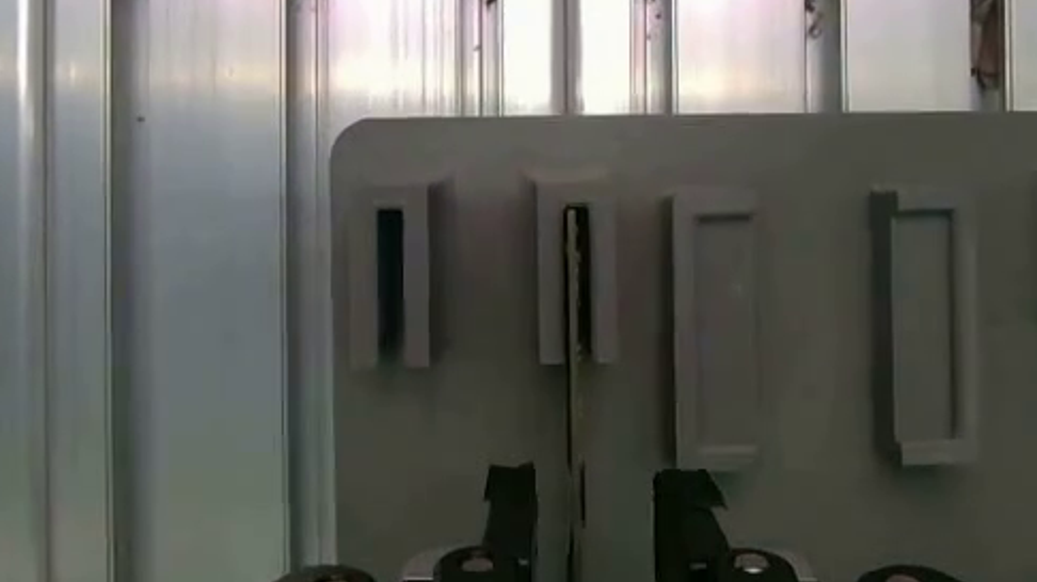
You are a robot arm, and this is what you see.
Input: If the grey plastic holder block seen at (920, 227) were nudged away from the picture's centre line, which way would it travel, left or right?
Output: right
Input: Which way should I slide the crop box to centre the grey plastic holder plate seen at (882, 384), right or left?
Output: right
